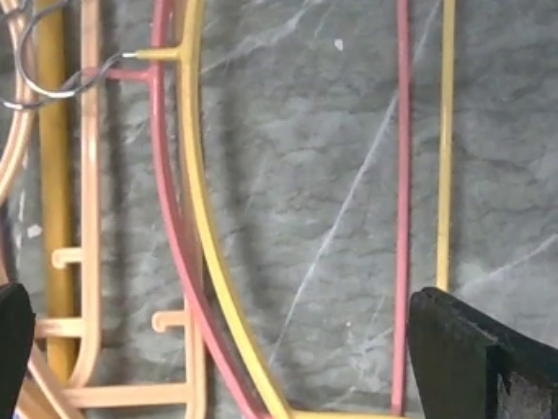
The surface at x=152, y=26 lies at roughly 30.1 cm from the camera.
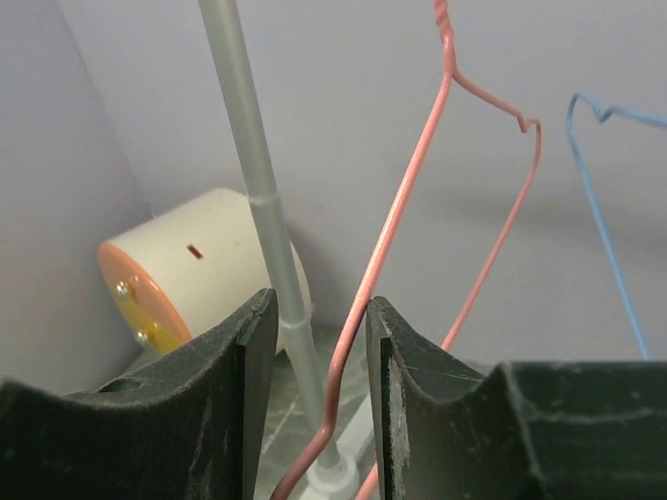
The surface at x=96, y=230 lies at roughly 66.8 cm from the camera.
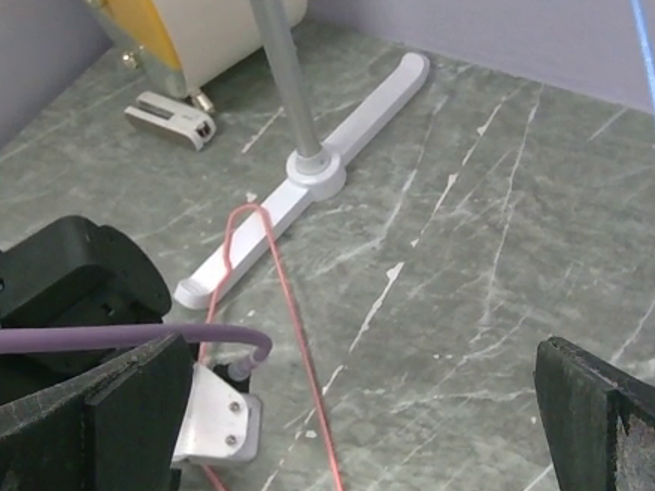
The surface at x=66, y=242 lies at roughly 28.7 cm from the camera.
